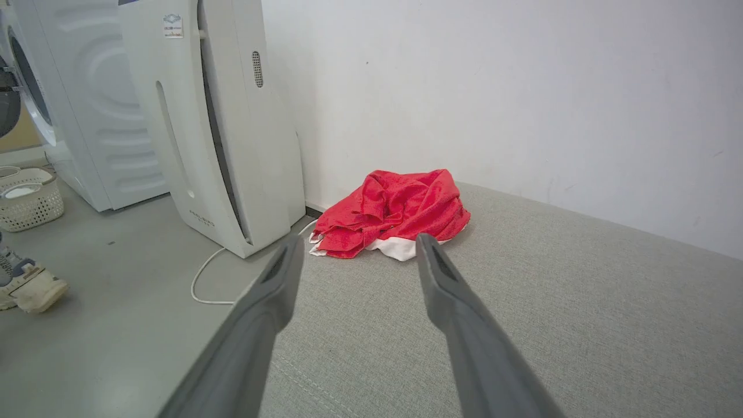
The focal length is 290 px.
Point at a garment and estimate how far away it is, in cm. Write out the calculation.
Pixel: (403, 205)
Opposite edges: (320, 216), (469, 214)
Span in the image = sqrt((469 - 320)^2 + (216 - 214)^2) = 149 px
Actual span ≈ 21.6 cm
Distance = focal length * actual span / span in the image = 290 * 21.6 / 149 = 42.0 cm
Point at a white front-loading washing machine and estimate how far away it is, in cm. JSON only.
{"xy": [62, 53], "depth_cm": 87.9}
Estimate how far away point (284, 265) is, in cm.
8.5
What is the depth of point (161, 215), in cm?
115.9
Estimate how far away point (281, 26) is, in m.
0.922
